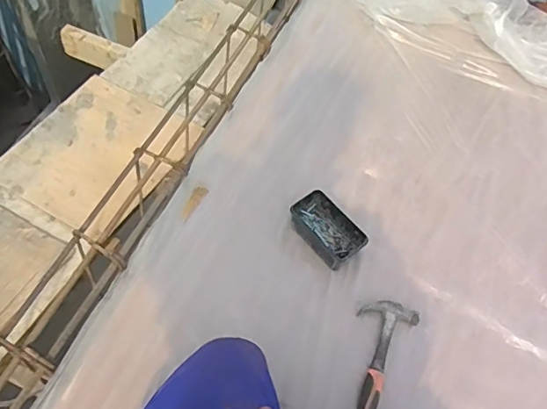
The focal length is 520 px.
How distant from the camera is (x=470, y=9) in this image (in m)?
1.300

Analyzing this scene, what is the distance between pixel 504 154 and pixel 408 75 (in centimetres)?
28.5

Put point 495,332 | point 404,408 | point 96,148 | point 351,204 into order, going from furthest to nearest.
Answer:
point 96,148 > point 351,204 > point 495,332 > point 404,408

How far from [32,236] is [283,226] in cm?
73.2

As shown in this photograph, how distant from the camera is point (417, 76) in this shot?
1.232 meters

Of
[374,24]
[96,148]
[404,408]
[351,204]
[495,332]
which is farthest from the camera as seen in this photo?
[96,148]

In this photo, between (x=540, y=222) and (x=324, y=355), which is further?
(x=540, y=222)

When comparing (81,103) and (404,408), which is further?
(81,103)

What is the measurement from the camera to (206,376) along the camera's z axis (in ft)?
2.214

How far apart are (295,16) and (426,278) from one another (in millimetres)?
763

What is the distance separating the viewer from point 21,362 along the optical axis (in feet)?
2.630

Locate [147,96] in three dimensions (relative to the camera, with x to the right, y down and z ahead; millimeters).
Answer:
(-394, -336, 1631)

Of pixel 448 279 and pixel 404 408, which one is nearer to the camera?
pixel 404 408

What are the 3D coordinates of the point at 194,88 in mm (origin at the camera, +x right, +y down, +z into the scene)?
(-178, -263, 1179)

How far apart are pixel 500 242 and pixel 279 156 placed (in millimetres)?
466

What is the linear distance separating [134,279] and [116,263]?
0.041 m

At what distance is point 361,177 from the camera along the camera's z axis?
1.077 meters

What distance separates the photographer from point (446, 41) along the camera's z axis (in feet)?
4.254

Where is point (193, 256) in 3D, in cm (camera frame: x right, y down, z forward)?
(-14.5, 9.5, 94.4)

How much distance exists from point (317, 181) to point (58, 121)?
0.904 meters

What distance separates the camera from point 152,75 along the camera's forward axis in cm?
167.4

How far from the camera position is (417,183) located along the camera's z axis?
1076mm

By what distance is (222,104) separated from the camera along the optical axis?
114.1 cm
